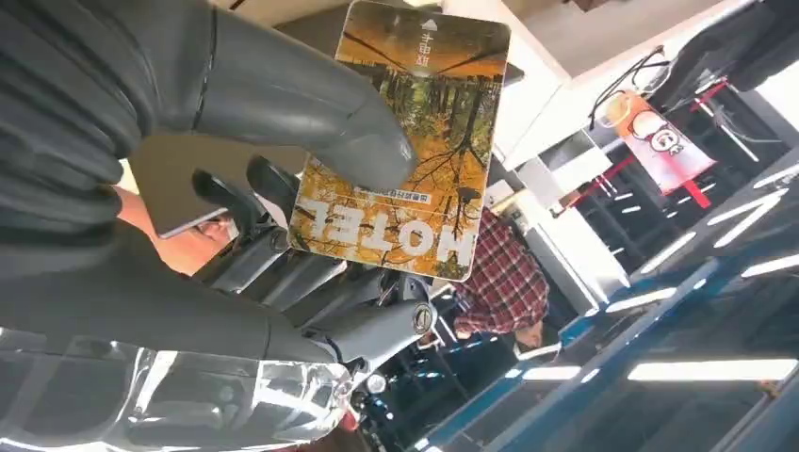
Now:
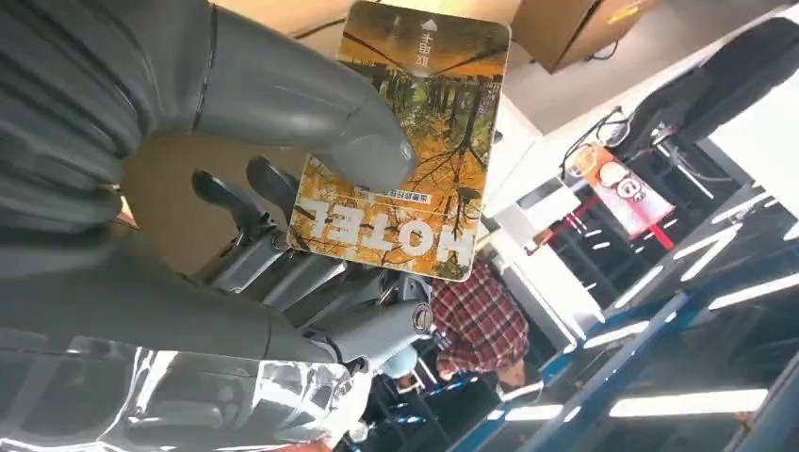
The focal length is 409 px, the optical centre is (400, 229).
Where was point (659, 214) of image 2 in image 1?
[696, 169]
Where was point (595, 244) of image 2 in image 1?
[624, 208]
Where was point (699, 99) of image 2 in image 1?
[756, 40]
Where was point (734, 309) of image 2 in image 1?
[769, 277]
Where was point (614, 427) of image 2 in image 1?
[632, 389]
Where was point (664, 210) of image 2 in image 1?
[703, 165]
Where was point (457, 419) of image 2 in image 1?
[475, 376]
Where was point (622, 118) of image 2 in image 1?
[663, 59]
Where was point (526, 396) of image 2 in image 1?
[543, 357]
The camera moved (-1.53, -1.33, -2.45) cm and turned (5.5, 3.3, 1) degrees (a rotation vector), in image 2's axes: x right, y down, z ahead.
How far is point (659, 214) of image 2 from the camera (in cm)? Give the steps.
Same point in image 1: (696, 169)
Lens distortion: small
Corrected for the turn = (696, 169) rotated by (-5.5, -3.3, -1) degrees = (658, 206)
Disparity in y = 206 - 214 = -8 px, too small to triangulate
Depth by eye ≈ 67.0 cm
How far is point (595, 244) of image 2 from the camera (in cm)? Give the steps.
Same point in image 1: (624, 208)
Lens distortion: small
Corrected for the turn = (624, 208) rotated by (-5.5, -3.3, -1) degrees = (594, 244)
Disparity in x = 594 - 595 = -1 px, too small to triangulate
Depth by eye ≈ 547.7 cm
